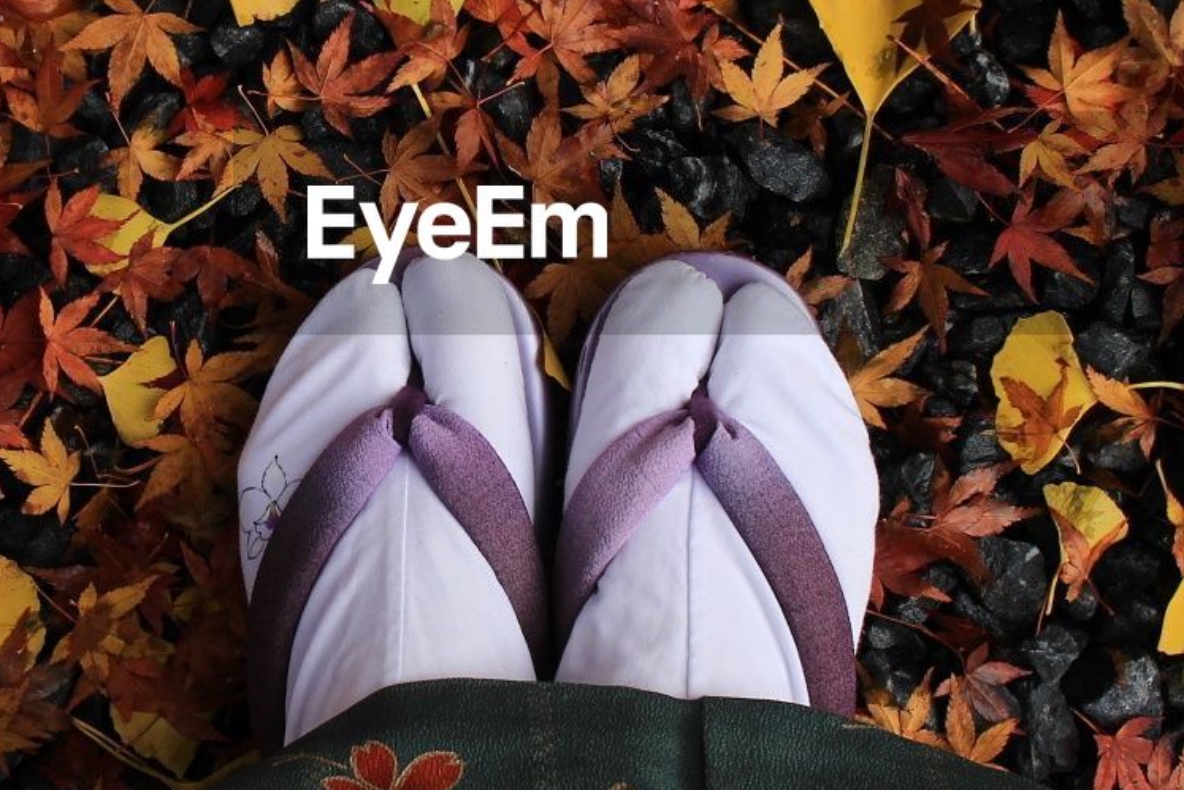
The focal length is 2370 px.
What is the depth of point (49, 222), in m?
0.75
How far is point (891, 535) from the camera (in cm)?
77.9
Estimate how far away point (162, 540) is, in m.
0.78
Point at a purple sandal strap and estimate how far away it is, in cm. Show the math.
Location: (349, 498)
Opposite edges: (248, 636), (500, 459)
Size in the image = √((500 − 248)² + (636 − 459)²) = 308 px
Physical size ≈ 9.8 cm
Distance = focal length × physical size ÷ size in the image = 2370 × 9.8 ÷ 308 = 75.4 cm
